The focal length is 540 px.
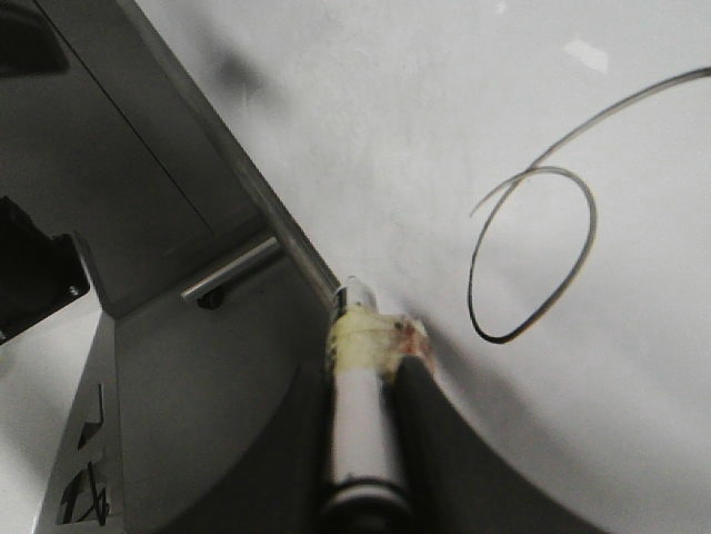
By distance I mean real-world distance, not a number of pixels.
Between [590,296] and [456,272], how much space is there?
63 millimetres

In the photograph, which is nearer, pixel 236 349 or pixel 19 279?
pixel 19 279

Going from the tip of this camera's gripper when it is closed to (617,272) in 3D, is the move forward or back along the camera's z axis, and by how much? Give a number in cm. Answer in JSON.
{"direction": "forward", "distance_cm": 7.0}

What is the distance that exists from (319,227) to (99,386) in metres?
0.311

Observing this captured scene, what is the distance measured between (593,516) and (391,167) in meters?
0.172

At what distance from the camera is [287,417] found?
8.9 centimetres

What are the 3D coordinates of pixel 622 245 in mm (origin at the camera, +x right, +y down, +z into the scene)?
(89, -3, 186)

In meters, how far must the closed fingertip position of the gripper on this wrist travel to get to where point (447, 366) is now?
0.141

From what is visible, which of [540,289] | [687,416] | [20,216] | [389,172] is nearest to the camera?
[687,416]

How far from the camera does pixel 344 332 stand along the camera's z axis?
120 mm

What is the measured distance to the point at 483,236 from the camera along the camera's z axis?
0.231 metres

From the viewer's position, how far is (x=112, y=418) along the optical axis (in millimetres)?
525

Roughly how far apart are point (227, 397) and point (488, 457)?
137.8 centimetres

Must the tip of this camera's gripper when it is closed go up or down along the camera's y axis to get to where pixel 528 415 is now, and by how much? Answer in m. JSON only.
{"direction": "down", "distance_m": 0.032}

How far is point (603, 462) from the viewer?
0.639ft

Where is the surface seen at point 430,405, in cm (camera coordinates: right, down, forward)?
(1.2, 2.5, 9.2)

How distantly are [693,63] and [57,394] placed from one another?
520mm

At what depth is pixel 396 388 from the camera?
0.100 metres

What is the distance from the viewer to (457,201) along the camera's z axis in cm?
24.2

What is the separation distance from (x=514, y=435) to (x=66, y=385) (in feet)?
1.370

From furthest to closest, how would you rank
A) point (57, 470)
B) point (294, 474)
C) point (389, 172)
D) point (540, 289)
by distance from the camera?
point (57, 470)
point (389, 172)
point (540, 289)
point (294, 474)

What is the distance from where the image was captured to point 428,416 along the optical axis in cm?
8.8

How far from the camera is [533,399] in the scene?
0.708ft

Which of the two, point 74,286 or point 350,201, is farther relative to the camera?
point 74,286

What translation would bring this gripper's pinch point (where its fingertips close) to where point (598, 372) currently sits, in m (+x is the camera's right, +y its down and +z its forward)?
(0.084, 0.010, 0.077)

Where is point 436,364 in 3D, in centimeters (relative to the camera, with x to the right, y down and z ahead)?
(3.6, 5.1, 25.7)

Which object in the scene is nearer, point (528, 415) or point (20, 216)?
point (528, 415)
